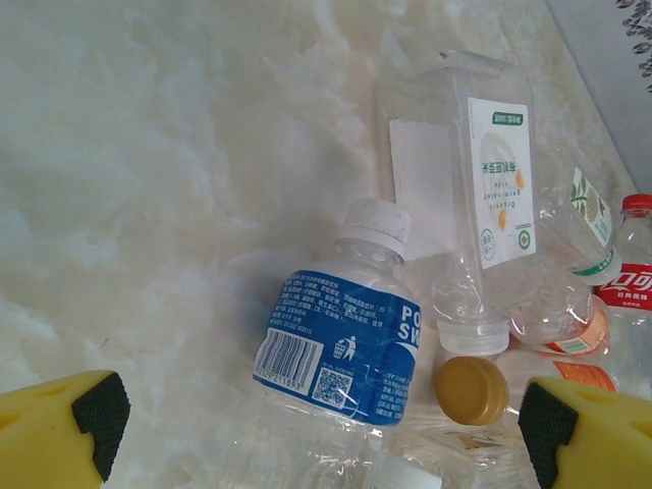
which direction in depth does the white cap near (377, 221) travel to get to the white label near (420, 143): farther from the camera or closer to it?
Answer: farther
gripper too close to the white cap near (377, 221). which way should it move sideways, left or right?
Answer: left
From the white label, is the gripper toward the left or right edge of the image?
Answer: left
